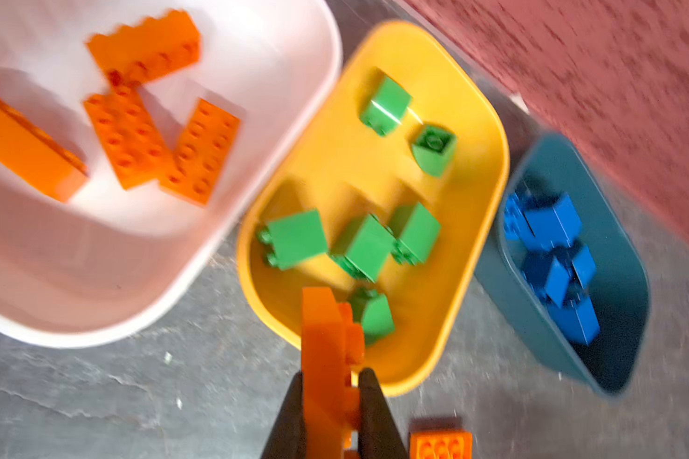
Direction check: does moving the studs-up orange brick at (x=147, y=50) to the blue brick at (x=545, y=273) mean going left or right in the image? right
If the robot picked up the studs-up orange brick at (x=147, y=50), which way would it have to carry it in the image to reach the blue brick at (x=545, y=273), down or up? down
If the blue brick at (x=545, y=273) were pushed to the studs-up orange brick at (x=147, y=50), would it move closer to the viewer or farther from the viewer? closer
